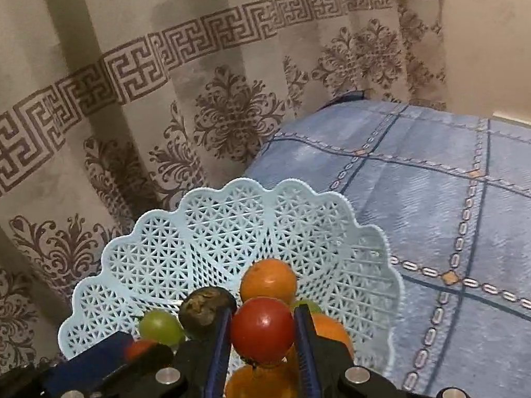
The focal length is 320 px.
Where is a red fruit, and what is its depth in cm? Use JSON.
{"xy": [261, 330], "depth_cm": 11.1}
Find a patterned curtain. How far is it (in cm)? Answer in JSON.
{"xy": [57, 98], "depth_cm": 23.8}
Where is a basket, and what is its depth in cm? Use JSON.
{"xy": [161, 243], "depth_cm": 25.8}
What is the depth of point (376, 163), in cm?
30.8
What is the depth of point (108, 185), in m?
0.32
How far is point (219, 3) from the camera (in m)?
0.30
